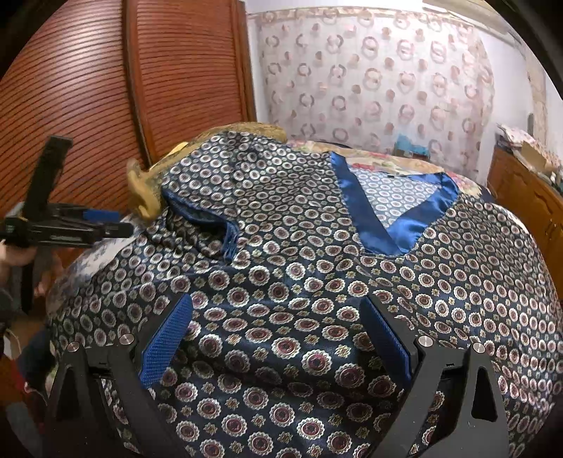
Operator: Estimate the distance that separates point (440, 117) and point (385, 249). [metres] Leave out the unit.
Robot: 2.008
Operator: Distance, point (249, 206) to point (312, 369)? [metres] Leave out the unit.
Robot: 0.205
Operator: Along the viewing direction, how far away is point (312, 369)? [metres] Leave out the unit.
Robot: 0.102
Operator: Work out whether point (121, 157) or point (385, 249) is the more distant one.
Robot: point (121, 157)
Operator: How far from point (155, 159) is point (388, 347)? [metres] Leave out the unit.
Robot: 0.942
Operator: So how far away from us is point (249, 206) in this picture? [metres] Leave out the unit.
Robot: 0.268
